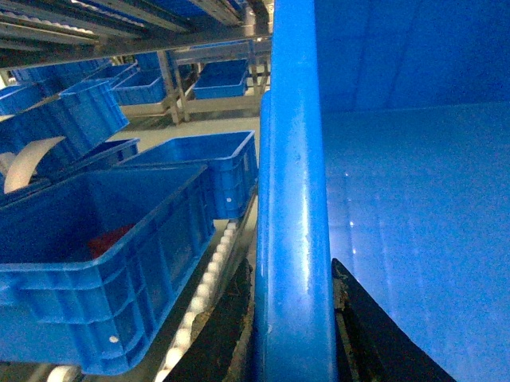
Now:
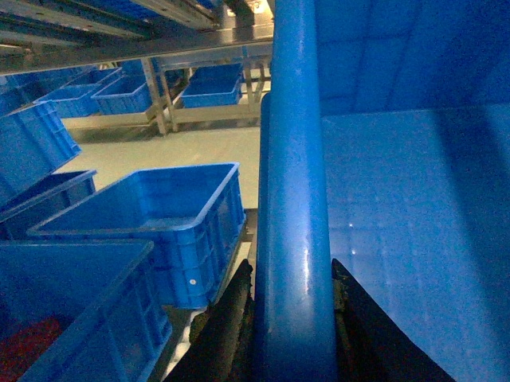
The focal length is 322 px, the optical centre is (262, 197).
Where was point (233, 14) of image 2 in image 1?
[253, 14]
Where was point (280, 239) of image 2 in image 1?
moved
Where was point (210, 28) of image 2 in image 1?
[237, 24]
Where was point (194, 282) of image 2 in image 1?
[230, 200]
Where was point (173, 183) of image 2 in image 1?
[201, 147]
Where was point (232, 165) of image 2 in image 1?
[249, 132]
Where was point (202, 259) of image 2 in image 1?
[235, 183]
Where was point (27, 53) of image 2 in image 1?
[96, 44]
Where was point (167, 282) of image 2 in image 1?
[211, 200]
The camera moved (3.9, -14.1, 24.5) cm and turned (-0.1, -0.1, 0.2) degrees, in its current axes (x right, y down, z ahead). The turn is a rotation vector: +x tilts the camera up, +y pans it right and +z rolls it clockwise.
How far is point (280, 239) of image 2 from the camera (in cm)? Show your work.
In image 1: it moved, so can't triangulate
Estimated depth ≈ 8.5 cm
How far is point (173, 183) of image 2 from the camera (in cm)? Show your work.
In image 1: (201, 147)
Lens distortion: small
Without the rotation = (201, 147) rotated by (0.1, 0.1, -0.2) degrees = (201, 147)
Shift in y = 147 - 183 = -36 px
Pixels from centre = 147 - 197 = -50 px
Depth = (focal length × move down - pixels from centre × move ahead) / shift = (322 × (-14.1) - (-50) × 24.5) / (-36) = (-4540.2 - (-1225)) / (-36) = -3315.2 / (-36) = 92.1 cm
